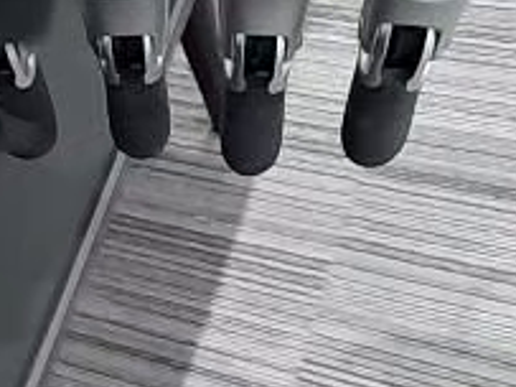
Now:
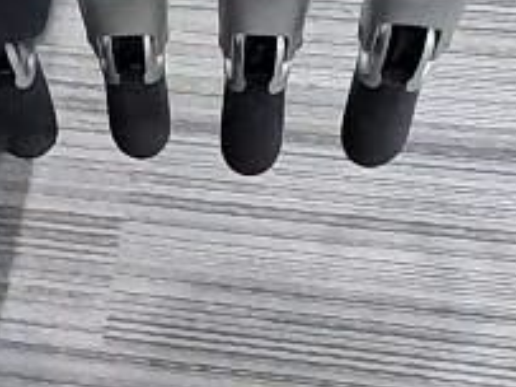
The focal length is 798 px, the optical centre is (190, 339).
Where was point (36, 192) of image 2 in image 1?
[248, 225]
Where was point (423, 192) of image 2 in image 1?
out of view
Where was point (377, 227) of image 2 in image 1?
out of view
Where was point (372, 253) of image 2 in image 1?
out of view
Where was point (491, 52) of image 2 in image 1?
out of view
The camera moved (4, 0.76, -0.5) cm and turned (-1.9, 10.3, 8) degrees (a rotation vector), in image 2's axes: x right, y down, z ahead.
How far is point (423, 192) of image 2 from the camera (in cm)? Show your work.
Match in image 1: out of view, so can't triangulate
Depth: about 62.2 cm
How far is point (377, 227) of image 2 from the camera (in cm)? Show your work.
Match in image 1: out of view, so can't triangulate
Depth: about 61.8 cm
